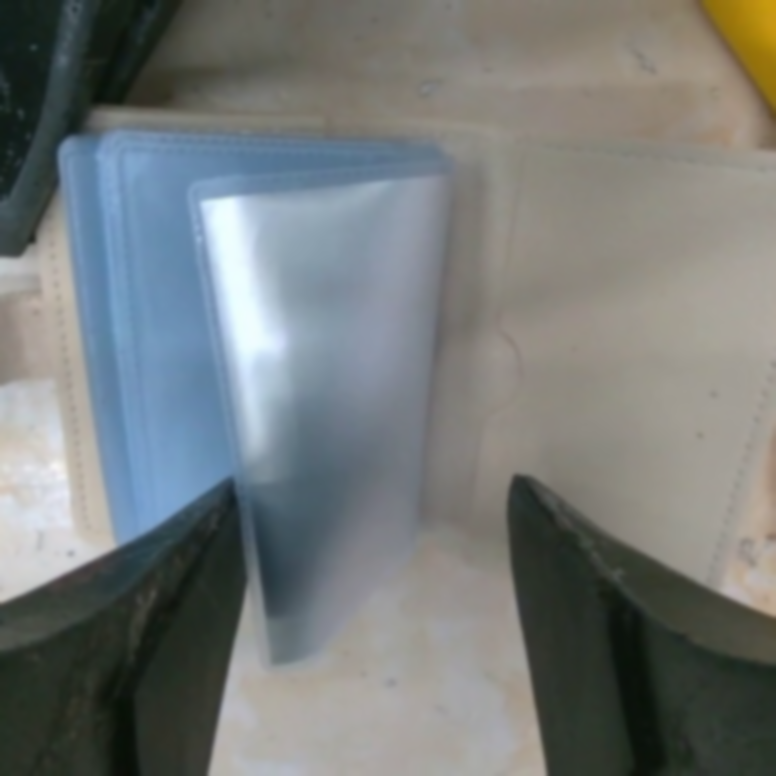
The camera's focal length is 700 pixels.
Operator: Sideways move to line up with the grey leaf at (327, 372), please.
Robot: It's 0.9 centimetres to the left.
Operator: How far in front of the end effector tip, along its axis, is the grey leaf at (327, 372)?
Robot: The grey leaf at (327, 372) is 0.6 centimetres ahead.
